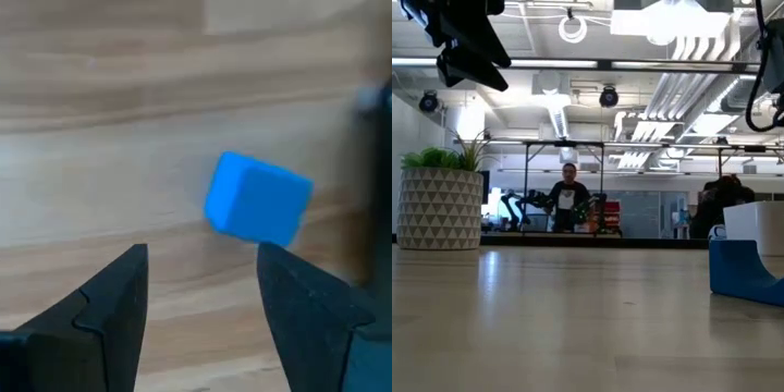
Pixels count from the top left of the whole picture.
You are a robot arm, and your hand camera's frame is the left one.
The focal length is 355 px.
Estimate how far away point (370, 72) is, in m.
0.172
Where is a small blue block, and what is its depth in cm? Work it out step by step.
Location: (256, 198)
Edges: (210, 186), (301, 215)
Size in pixels = √((301 − 210)² + (215 − 186)²) = 96 px
True size ≈ 4.3 cm
Distance from the camera = focal length × true size / size in pixels = 355 × 4.3 / 96 = 15.9 cm
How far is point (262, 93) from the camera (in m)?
0.168
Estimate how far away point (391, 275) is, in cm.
18.0
